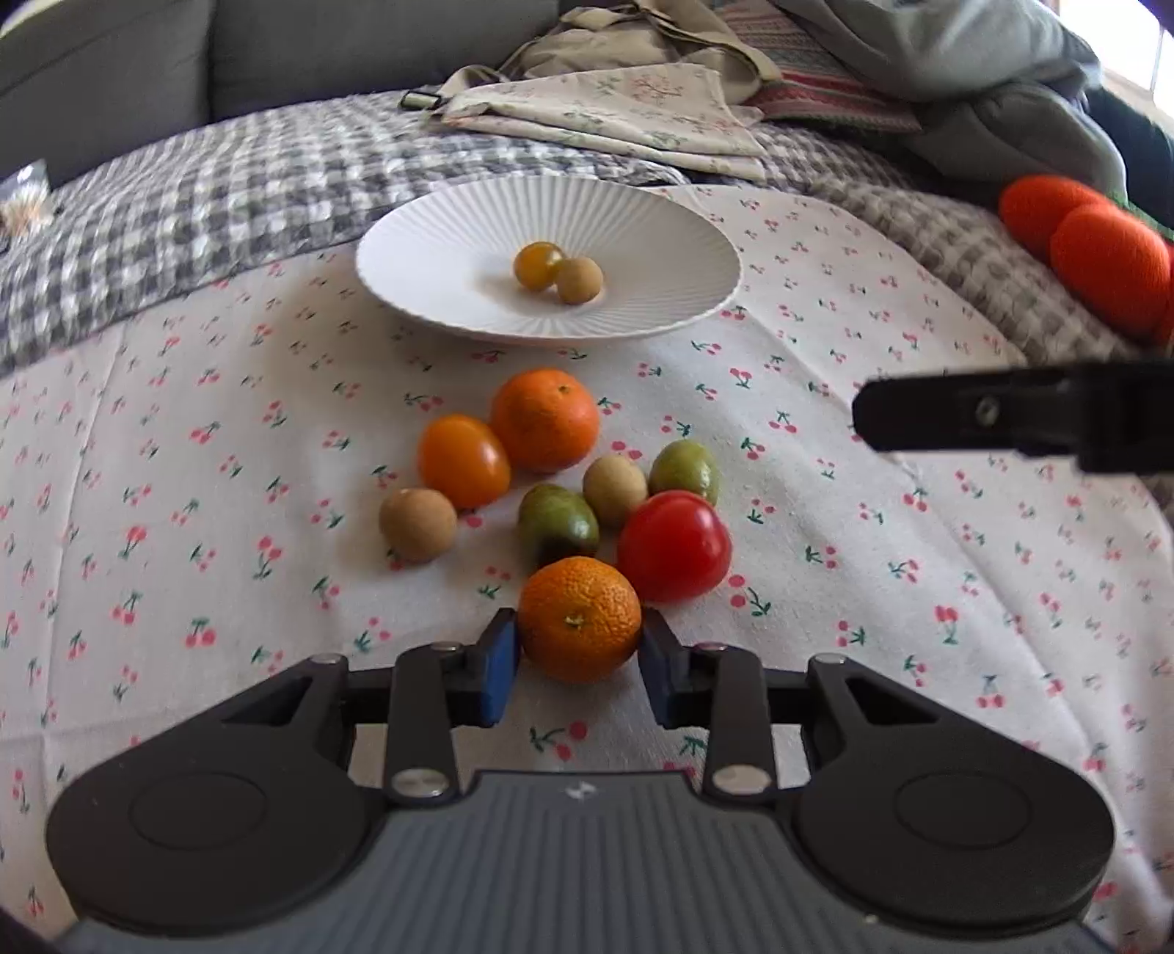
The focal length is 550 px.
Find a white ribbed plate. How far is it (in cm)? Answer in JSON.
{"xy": [661, 221], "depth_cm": 32.6}
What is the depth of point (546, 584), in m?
0.144
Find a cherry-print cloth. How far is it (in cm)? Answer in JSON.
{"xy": [918, 529], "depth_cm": 21.5}
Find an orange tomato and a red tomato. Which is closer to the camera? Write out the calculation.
Orange tomato: at (464, 461), depth ≈ 19.6 cm
Red tomato: at (673, 545), depth ≈ 17.4 cm
Depths: 17.4 < 19.6
Answer: red tomato
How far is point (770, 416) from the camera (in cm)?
25.6
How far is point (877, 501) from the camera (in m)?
0.224
